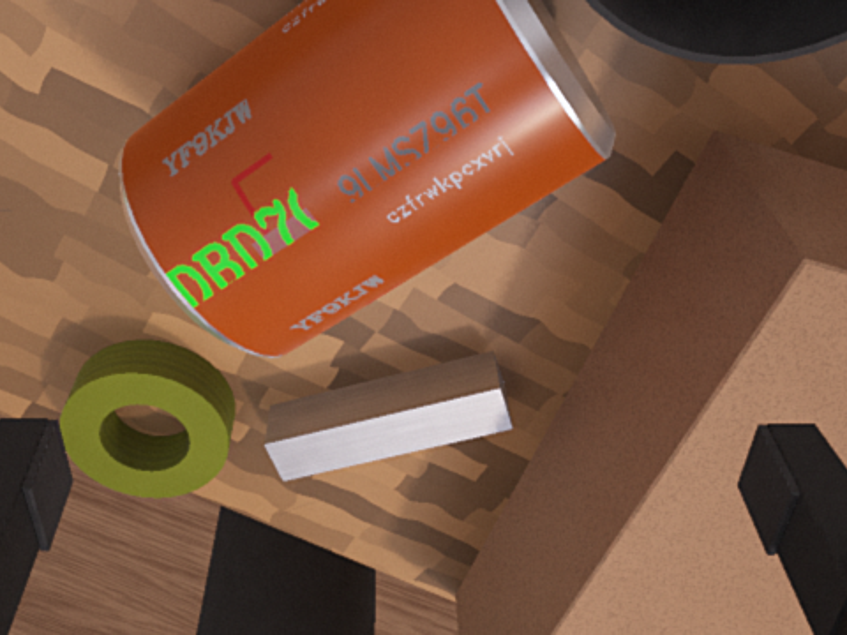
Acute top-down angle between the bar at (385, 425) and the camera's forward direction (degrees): 77
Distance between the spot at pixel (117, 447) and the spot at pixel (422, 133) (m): 0.193
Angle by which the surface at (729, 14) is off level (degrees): 88
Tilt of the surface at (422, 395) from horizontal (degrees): 90
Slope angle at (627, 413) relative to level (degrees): 90
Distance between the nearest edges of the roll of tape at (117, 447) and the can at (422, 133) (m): 0.054
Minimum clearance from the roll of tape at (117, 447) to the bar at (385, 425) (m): 0.013
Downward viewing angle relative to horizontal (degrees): 55
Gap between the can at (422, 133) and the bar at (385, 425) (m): 0.056
